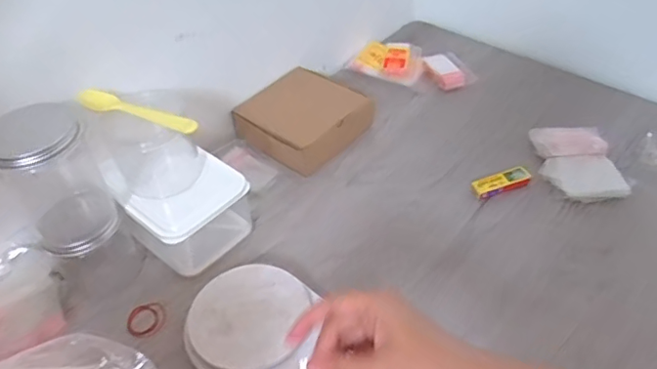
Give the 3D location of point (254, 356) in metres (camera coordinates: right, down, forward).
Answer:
(-0.077, 0.181, 0.579)

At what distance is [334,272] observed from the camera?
27.20 inches

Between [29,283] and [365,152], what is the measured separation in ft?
1.589

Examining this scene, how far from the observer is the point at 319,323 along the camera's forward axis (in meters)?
0.372

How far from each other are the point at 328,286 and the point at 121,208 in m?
0.272

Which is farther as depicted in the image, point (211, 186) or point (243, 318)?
point (211, 186)

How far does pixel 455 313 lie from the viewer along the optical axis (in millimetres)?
652

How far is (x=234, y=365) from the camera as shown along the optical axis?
57.6 cm

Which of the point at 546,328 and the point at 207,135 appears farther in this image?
the point at 207,135

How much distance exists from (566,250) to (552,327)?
0.106 meters

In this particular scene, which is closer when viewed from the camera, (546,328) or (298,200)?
(546,328)

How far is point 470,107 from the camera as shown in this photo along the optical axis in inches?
35.78

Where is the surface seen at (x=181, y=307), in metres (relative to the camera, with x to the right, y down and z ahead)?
(-0.177, 0.149, 0.666)

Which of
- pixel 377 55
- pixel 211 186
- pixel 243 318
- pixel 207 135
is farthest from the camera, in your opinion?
pixel 377 55

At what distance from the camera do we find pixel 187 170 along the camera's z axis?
2.325 feet

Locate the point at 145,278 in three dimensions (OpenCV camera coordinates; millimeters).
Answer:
(-233, 120, 706)

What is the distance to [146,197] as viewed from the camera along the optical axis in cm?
68.7

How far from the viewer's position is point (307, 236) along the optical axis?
72.9cm

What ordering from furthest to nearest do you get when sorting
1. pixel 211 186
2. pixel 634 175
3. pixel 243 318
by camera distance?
pixel 634 175 → pixel 211 186 → pixel 243 318

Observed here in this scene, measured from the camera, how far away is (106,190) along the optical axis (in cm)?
67.3

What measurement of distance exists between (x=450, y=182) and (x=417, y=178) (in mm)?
48

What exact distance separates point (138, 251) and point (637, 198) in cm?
67.8

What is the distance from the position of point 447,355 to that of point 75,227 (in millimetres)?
484
